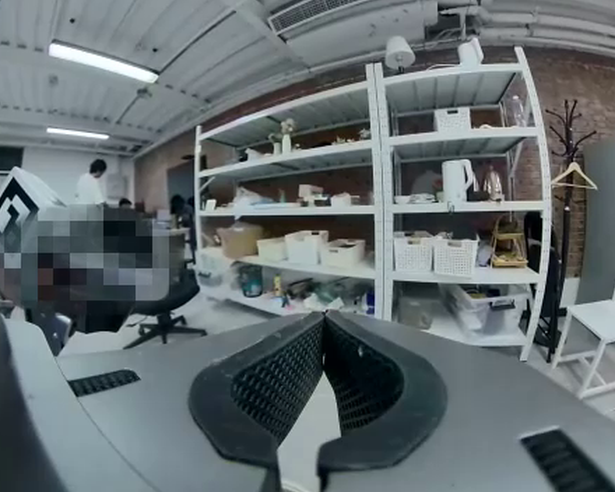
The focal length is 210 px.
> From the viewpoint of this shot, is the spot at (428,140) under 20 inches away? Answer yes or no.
no
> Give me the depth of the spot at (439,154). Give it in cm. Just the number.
140.2
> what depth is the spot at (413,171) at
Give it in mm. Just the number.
1610
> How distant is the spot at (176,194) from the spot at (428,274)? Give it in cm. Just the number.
331.6
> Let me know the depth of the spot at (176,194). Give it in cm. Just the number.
284.2
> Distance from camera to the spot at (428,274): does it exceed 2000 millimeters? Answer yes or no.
no
